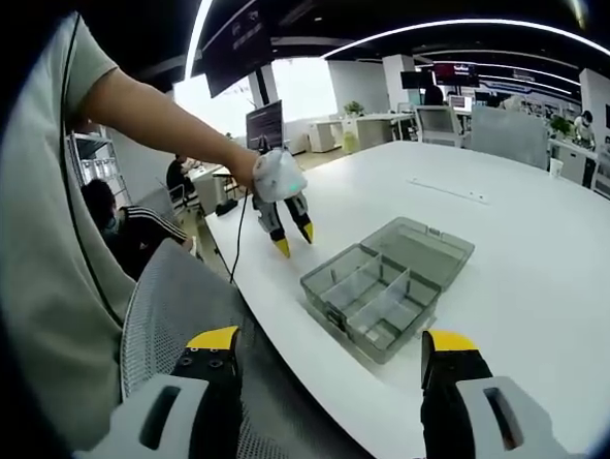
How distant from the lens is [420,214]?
0.453 meters

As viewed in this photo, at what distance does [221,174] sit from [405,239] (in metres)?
0.893

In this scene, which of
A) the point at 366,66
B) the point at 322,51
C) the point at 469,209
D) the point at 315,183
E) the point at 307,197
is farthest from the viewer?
the point at 366,66

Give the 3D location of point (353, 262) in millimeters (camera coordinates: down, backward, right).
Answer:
(53, -345, 79)

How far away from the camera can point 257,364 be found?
0.840ft

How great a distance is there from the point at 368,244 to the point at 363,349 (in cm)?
17.6

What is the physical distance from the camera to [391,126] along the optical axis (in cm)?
375.2

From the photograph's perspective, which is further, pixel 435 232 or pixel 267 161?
pixel 435 232

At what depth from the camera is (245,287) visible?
15.42 inches

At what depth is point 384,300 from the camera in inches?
9.79

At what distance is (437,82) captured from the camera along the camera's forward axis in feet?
6.291

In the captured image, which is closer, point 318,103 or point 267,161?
point 267,161

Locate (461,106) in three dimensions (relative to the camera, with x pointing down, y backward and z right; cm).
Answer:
(-183.3, -218.8, 223.2)

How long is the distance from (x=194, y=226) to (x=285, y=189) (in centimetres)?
305.1

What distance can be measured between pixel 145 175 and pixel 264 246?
174.19 inches

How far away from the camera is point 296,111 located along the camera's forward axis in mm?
4674

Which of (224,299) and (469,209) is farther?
(469,209)

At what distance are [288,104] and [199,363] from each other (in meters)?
5.379

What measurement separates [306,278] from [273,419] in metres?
0.199

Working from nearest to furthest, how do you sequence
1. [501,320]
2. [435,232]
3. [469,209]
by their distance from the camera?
[501,320]
[435,232]
[469,209]

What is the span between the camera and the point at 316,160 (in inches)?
165.36

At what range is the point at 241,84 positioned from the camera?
3.802 meters

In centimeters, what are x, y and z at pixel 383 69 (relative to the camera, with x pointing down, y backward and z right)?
(-491.6, -501.8, 225.2)
